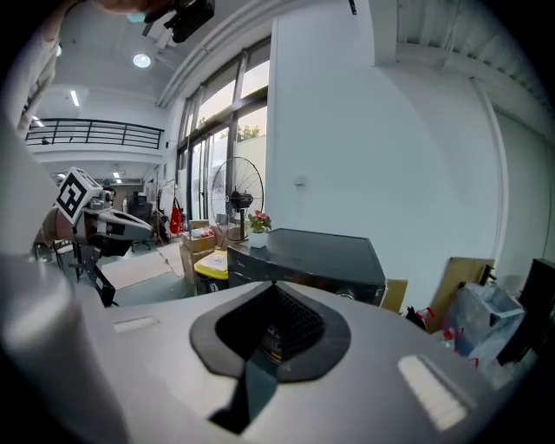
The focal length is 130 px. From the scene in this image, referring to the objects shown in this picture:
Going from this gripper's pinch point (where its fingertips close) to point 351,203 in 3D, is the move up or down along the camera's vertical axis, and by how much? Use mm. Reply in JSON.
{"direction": "up", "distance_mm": 162}

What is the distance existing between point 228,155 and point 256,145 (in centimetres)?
53.0

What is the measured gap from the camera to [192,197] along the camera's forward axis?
275.9cm

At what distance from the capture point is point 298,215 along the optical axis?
1.15m

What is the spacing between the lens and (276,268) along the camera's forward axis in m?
0.40

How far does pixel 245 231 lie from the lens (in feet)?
4.22

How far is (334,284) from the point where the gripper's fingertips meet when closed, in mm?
290

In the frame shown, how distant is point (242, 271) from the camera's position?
19.63 inches

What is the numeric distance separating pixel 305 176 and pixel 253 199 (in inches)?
23.52

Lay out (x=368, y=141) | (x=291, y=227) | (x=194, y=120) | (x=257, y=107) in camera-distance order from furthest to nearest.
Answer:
(x=194, y=120) > (x=257, y=107) > (x=291, y=227) > (x=368, y=141)

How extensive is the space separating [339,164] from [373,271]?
85.9 cm

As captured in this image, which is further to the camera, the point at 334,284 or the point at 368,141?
the point at 368,141

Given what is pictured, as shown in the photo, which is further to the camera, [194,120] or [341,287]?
[194,120]

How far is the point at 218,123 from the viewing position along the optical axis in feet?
6.53

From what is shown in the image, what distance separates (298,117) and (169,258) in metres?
2.73

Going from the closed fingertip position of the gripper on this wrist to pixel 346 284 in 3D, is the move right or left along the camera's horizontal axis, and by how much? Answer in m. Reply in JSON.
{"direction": "right", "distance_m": 0.192}

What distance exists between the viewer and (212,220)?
233.1 centimetres

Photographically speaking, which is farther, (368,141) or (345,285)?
(368,141)

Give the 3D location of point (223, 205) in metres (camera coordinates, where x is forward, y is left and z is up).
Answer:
(2.120, 0.881, 0.213)

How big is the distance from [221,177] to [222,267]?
1660 millimetres

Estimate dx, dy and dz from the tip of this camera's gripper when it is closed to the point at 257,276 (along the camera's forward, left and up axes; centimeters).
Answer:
(34.4, 6.0, -16.1)

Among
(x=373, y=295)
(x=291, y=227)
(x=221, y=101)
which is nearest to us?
(x=373, y=295)

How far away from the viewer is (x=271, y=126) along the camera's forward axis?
1164 mm

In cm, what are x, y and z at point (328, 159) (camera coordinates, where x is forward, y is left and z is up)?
(95.8, -42.5, 47.1)

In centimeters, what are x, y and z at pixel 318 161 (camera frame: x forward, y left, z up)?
(100.3, -35.8, 46.3)

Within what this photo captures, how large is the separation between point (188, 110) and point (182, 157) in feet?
5.07

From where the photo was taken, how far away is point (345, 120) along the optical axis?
833 millimetres
